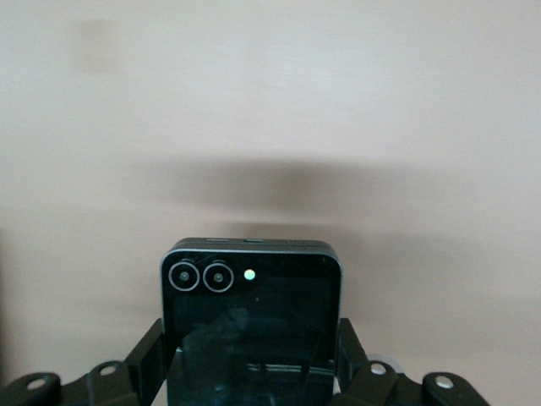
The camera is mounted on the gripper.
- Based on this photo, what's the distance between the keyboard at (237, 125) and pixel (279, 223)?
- I don't see the keyboard anywhere in the frame.
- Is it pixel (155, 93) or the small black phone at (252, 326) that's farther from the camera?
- Pixel (155, 93)
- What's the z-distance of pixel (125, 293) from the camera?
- 23.1 cm
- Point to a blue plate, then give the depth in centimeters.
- I can't answer that: there isn't a blue plate in the photo.
